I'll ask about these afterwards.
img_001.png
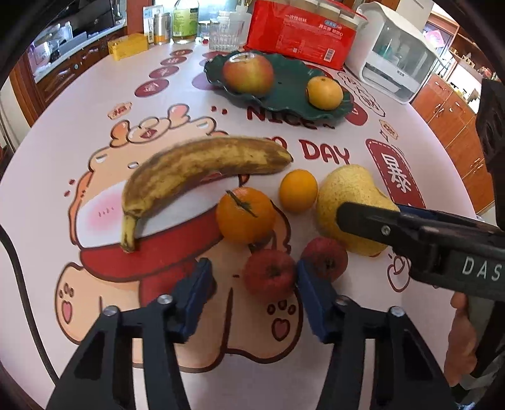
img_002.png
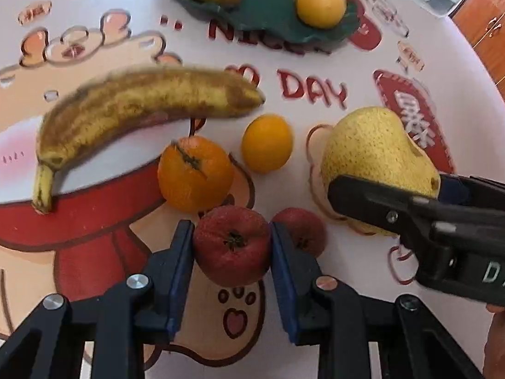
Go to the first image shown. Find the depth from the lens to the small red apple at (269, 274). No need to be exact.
11 cm

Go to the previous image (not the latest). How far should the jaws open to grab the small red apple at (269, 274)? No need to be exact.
3 cm

